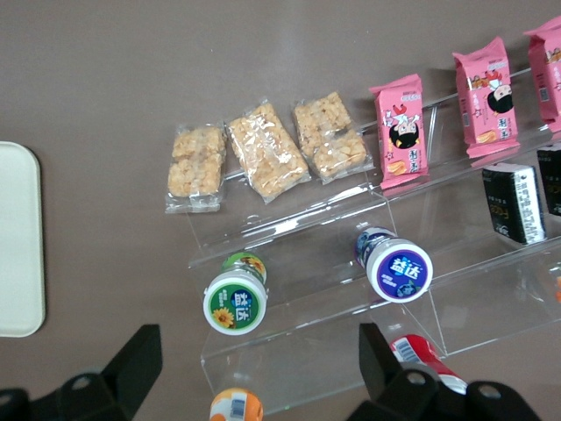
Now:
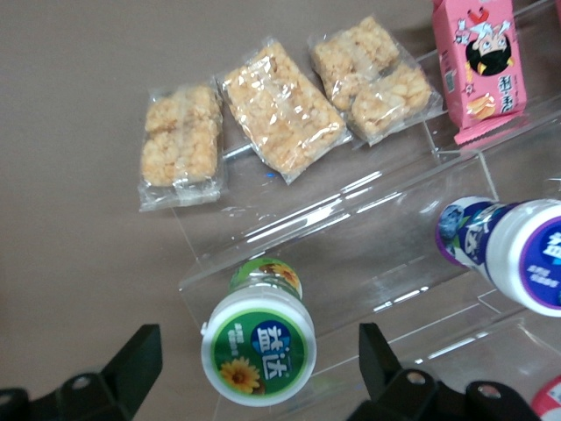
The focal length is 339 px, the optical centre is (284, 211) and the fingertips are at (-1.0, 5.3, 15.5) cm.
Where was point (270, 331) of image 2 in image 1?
[241, 295]
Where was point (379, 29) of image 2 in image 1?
[339, 103]
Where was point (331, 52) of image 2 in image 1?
[305, 115]
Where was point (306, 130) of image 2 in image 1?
[281, 169]
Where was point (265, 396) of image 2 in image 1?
[235, 329]
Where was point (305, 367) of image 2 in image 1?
[258, 316]
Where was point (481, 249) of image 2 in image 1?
[366, 262]
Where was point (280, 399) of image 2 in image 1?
[243, 332]
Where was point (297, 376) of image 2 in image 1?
[254, 320]
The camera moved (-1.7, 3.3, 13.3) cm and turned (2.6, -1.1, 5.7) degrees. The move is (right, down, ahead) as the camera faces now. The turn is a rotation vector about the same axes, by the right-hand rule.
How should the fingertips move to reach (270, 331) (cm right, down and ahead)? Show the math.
Same point in image 1: (241, 295)
Lens distortion: small
Corrected for the turn = (241, 295) rotated by (-2.6, 1.1, -5.7) degrees = (256, 315)
Shift in y = 315 - 331 = -16 px
Pixels from centre = 315 - 211 = 104 px
Depth = (focal length × move down - pixels from centre × move ahead) / shift = (339 × 3.3 - 104 × 13.3) / (-16) = (1118.7 - 1383.2) / (-16) = -264.5 / (-16) = 16.5 cm
Right of the camera = (x - centre x) × depth / focal length = (270 - 284) × 16.5 / 339 = -0.7 cm
Down from the camera = (y - centre y) × depth / focal length = (331 - 211) × 16.5 / 339 = 5.8 cm
Offset = (right, down, depth) - fingertips = (-0.7, 5.8, 16.5) - (-1.0, 5.3, 15.5) = (0.3, 0.5, 1.0) cm
Would the fingertips close on that exact spot? maybe
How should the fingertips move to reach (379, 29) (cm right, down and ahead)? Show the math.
Same point in image 1: (339, 103)
Lens distortion: small
Corrected for the turn = (339, 103) rotated by (-2.6, 1.1, -5.7) degrees = (335, 114)
Shift in y = 114 - 29 = 85 px
Pixels from centre = 114 - 211 = -97 px
Depth = (focal length × move down - pixels from centre × move ahead) / shift = (339 × 3.3 - (-97) × 13.3) / 85 = (1118.7 - (-1290.1)) / 85 = 2408.8 / 85 = 28.3 cm
Right of the camera ≈ 8.0 cm
Down from the camera ≈ -15.3 cm
Offset = (right, down, depth) - fingertips = (8.0, -15.3, 28.3) - (-1.0, 5.3, 15.5) = (9.0, -20.6, 12.8) cm
Would the fingertips close on that exact spot? no
